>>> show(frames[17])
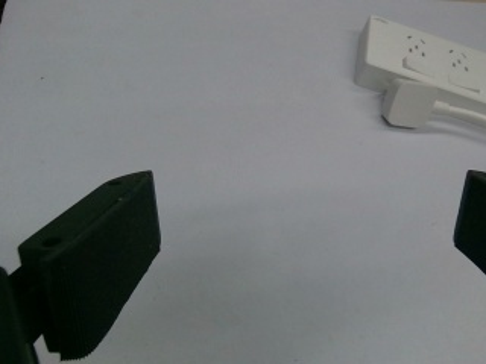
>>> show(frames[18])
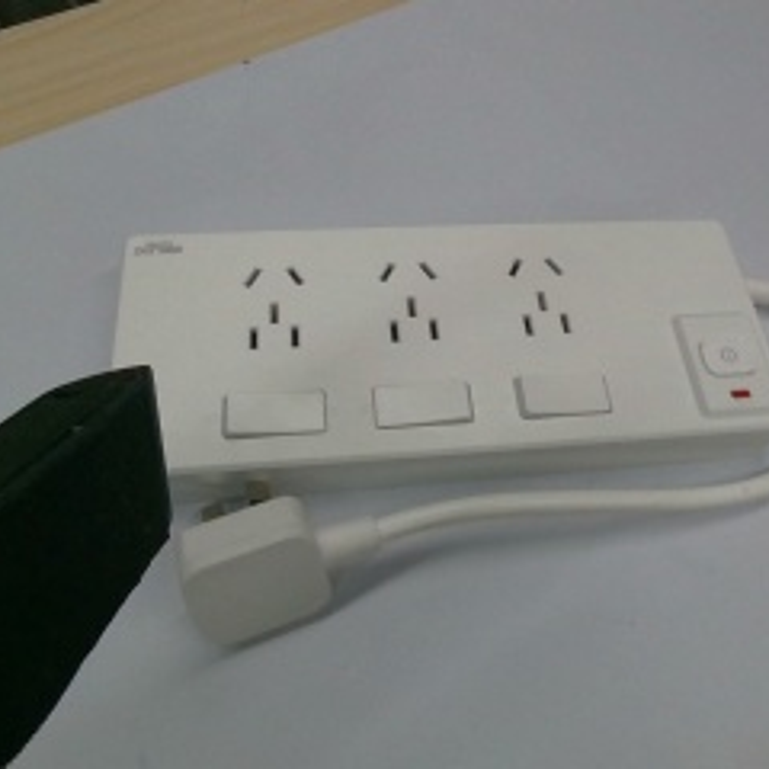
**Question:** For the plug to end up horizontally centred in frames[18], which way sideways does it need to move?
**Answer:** Right.

